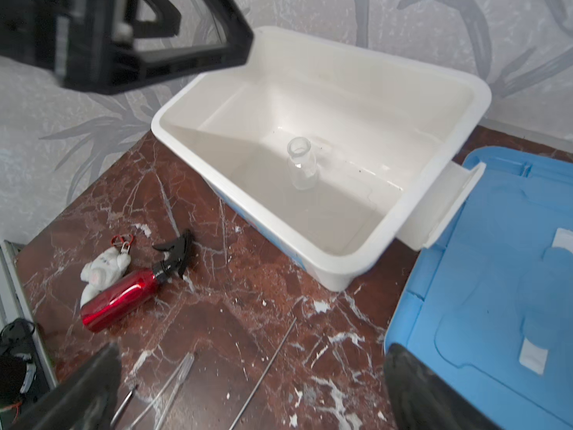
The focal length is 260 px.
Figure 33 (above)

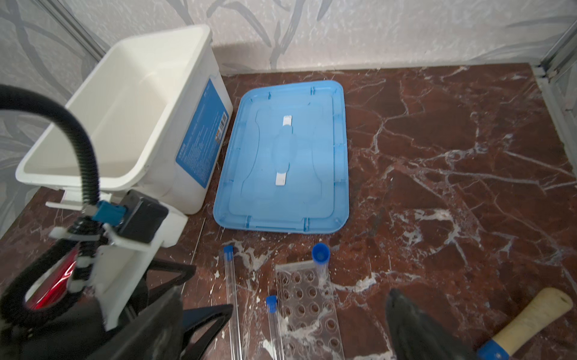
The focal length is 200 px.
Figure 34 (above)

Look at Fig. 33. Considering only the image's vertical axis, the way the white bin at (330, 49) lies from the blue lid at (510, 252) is up.
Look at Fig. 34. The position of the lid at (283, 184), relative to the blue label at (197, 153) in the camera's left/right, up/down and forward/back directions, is 160 mm to the right, 54 mm down and 11 mm forward.
